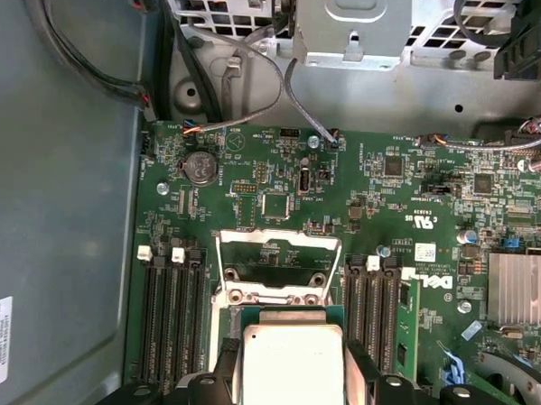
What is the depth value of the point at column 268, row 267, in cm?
22.5
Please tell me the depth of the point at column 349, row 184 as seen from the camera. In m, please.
0.228
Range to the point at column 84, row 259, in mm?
176
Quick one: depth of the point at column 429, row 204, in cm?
22.7
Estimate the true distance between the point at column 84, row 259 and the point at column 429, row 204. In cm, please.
20.2
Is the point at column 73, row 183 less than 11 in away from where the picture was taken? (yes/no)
Yes
